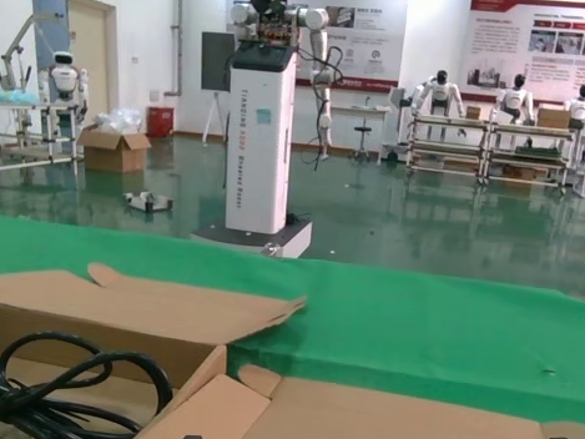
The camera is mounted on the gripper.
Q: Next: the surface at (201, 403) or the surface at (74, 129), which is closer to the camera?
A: surface at (201, 403)
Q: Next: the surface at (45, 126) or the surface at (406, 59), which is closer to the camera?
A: surface at (45, 126)
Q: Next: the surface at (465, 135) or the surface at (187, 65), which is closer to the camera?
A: surface at (465, 135)
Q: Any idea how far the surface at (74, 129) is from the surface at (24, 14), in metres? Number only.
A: 1.41
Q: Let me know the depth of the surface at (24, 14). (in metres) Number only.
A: 5.65
